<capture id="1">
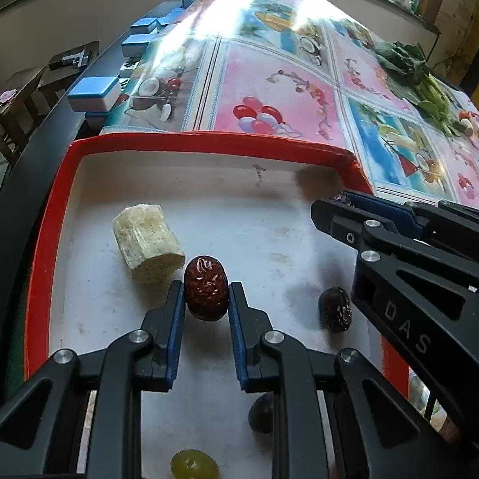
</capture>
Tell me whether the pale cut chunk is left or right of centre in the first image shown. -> left
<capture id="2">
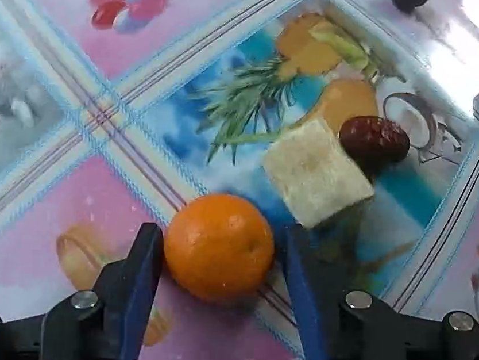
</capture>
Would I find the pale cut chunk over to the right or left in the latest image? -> right
